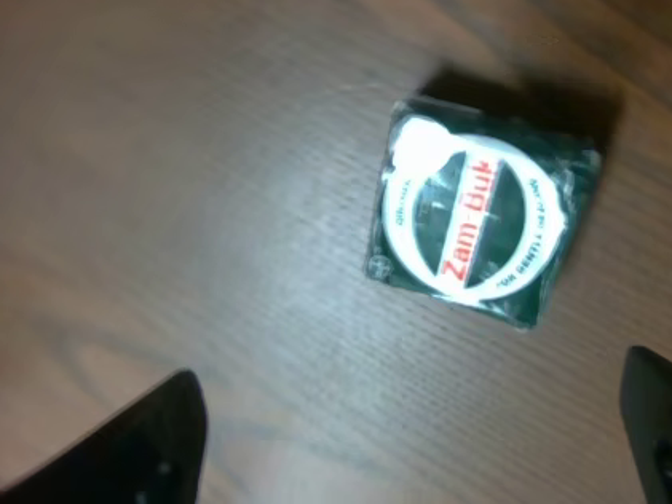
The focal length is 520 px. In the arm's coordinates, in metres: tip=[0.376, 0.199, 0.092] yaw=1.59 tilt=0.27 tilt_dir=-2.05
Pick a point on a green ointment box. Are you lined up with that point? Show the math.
Green ointment box: pixel (489, 182)
Where the gripper would land: (454, 257)
Gap right in the image ≈ 0.009 m
Gap up in the image ≈ 0.025 m
Image right, in the arm's axes = (cos(yaw), sin(yaw)) = (cos(1.59), sin(1.59)) = (-0.019, 1.000)
Image up, in the arm's axes = (-sin(yaw), cos(yaw)) = (-1.000, -0.019)
Move = gap right × image right + gap up × image up = 0.009 × (-0.019, 1.000) + 0.025 × (-1.000, -0.019) = (-0.025, 0.009) m
Goal = tip + move = (0.376, 0.199) + (-0.025, 0.009) = (0.351, 0.208) m
Length of the move = √((-0.025)² + 0.009²) = 0.027 m
Lined up (within 0.02 m)? 0.027 ≥ 0.02, so no
